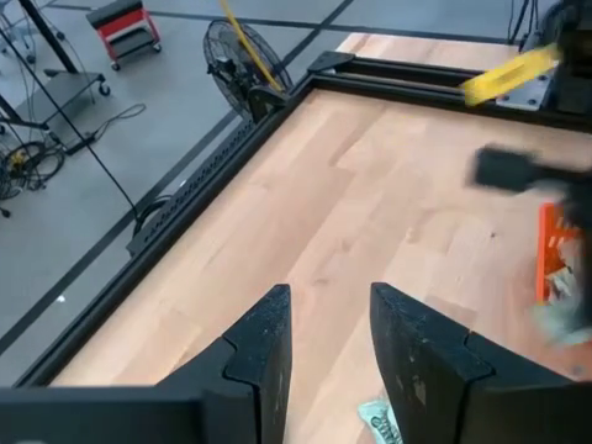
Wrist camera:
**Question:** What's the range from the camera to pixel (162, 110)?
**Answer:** Close to 2.425 m.

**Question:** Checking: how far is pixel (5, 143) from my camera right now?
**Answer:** 2.535 m, roughly.

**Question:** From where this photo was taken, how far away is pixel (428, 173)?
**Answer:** Around 0.491 m.

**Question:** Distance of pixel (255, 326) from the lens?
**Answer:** Approximately 0.079 m.

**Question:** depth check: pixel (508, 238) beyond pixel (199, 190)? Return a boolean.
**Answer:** false

